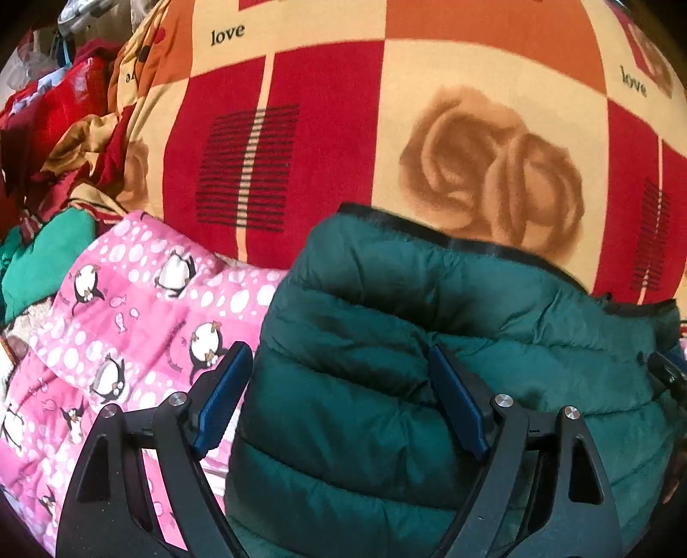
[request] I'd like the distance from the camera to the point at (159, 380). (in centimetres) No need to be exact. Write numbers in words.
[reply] eighteen centimetres
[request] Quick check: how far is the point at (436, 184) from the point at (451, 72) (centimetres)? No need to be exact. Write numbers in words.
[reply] twelve centimetres
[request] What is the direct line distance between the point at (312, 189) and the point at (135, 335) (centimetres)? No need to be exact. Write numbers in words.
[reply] twenty-three centimetres
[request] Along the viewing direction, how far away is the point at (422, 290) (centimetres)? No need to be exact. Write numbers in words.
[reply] thirteen centimetres
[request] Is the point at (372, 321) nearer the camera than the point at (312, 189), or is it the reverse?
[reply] the point at (372, 321)
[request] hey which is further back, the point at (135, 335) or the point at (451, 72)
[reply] the point at (135, 335)
